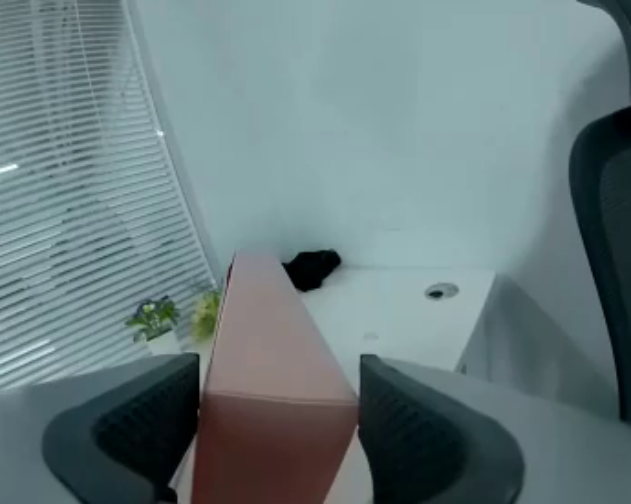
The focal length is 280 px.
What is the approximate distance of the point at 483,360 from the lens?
2.035 feet

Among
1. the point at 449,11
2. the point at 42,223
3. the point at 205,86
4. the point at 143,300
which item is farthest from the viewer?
the point at 205,86

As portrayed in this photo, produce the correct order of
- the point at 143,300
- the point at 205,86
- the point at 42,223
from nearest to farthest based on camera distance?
the point at 42,223, the point at 143,300, the point at 205,86

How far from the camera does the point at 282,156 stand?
784 mm

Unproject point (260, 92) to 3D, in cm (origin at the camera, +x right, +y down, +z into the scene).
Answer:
(-15.6, -47.8, 73.0)

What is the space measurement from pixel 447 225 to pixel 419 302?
17.8 cm

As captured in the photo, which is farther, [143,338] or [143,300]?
[143,300]

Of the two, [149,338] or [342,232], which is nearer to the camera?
[149,338]

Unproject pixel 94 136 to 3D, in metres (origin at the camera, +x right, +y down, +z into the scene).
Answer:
(-0.562, -0.289, 0.533)

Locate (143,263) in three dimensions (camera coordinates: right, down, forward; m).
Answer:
(-0.440, 0.039, 0.632)

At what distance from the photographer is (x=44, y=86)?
1.378ft

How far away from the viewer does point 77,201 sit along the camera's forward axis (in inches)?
20.28

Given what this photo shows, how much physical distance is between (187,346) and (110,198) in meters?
0.419

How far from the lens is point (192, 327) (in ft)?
2.088

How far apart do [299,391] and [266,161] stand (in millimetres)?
835

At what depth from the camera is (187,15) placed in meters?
0.638

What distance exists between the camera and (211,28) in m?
0.701

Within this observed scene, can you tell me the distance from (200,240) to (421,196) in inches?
22.30

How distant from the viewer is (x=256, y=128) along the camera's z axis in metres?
0.802

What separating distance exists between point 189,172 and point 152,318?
39.4 cm

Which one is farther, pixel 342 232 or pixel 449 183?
pixel 342 232

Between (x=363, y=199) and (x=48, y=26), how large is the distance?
0.995 metres

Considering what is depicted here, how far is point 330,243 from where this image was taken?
2.674ft
